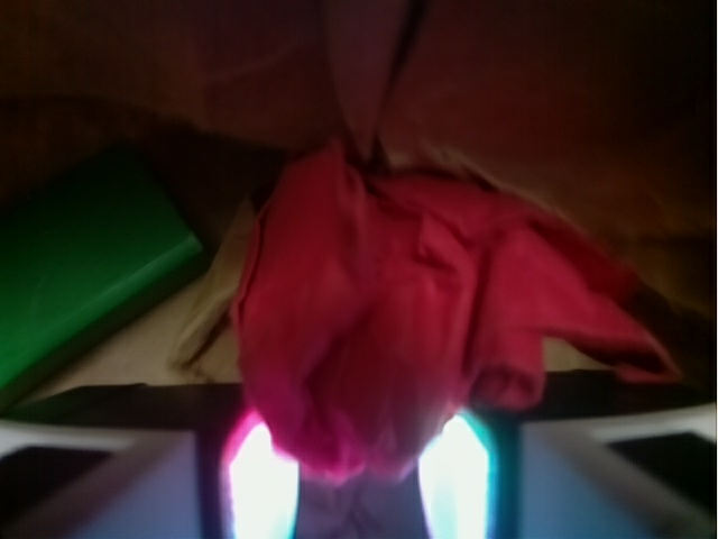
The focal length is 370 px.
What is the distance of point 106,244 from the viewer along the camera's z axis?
0.08 meters

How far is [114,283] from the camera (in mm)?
77

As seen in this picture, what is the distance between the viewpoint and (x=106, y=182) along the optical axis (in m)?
0.08

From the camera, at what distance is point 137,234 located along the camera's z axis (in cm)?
8.0

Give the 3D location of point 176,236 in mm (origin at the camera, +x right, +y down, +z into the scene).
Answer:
(-36, -9, 81)

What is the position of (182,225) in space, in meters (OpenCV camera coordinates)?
(-0.035, -0.011, 0.082)

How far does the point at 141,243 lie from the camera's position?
8.0 cm

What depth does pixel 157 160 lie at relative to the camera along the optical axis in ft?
0.30

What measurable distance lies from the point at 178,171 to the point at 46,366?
5.4 cm

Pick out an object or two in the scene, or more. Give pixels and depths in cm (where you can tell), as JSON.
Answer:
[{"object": "red paper", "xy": [393, 338]}, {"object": "green block", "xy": [79, 258], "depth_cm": 7.7}]

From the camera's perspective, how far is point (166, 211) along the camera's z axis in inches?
3.22

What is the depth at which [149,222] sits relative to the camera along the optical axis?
0.08 metres

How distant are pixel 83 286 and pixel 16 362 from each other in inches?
0.82
